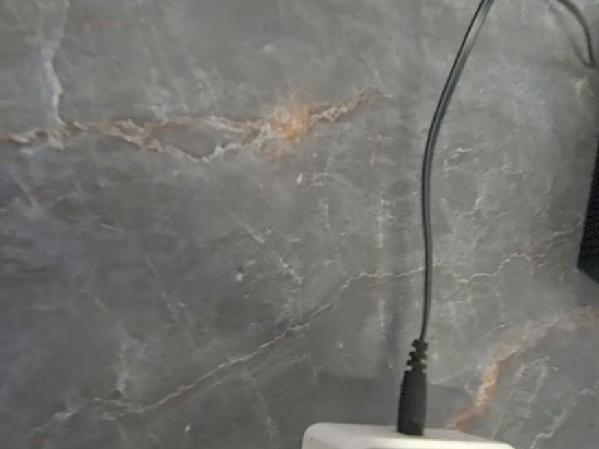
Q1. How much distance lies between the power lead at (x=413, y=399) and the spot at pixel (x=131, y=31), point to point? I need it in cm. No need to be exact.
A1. Best guess: 12 cm.

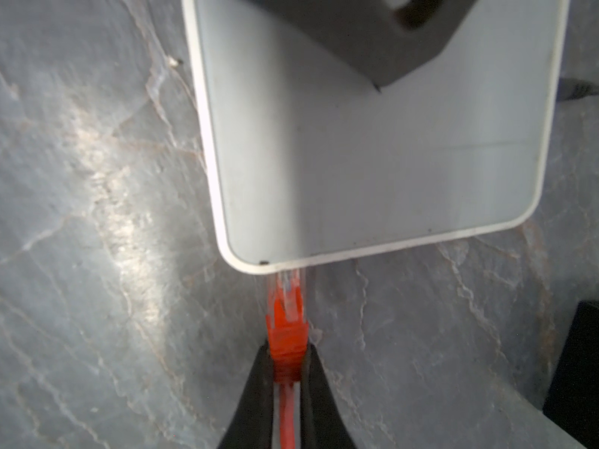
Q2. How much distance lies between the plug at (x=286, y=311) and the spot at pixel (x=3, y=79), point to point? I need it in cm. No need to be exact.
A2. Best guess: 10 cm.

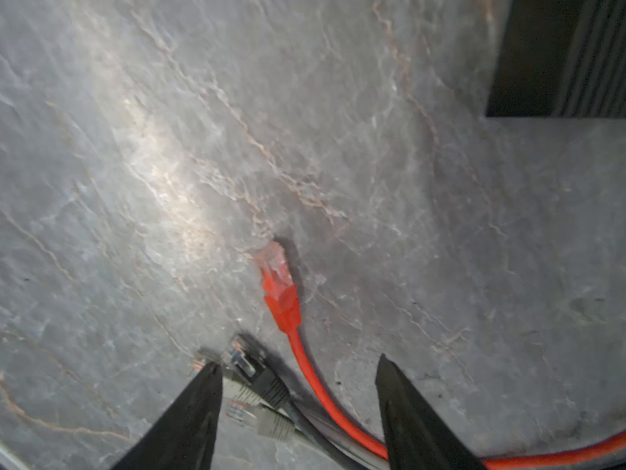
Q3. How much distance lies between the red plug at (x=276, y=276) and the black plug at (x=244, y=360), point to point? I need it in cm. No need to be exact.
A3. Best guess: 5 cm.

